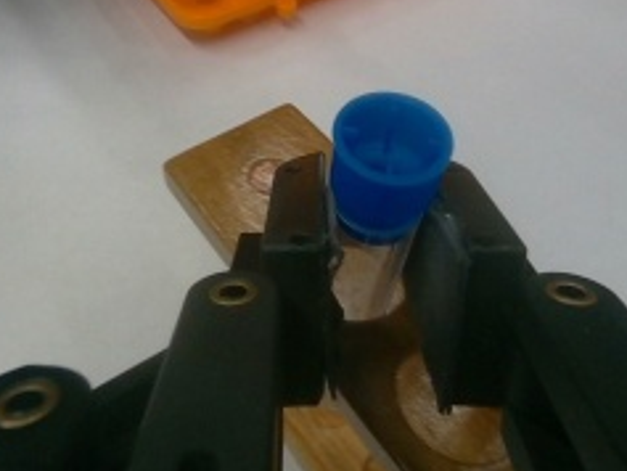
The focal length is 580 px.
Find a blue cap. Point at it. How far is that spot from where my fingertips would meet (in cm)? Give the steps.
Where the fingertips would meet: at (356, 207), depth ≈ 11.2 cm
Blue cap: at (392, 133), depth ≈ 8.1 cm
Forward = object depth - fingertip depth = 8.1 - 11.2 = -3.1 cm
Right of the fingertips ≈ 0.3 cm
Down from the fingertips ≈ -1.2 cm
Total distance = sqrt(forward^2 + right^2 + down^2) = sqrt((-3.1)^2 + 0.3^2 + (-1.2)^2) = 3.3 cm
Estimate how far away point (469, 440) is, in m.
0.076
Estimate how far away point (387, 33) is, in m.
0.299
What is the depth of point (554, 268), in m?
0.208
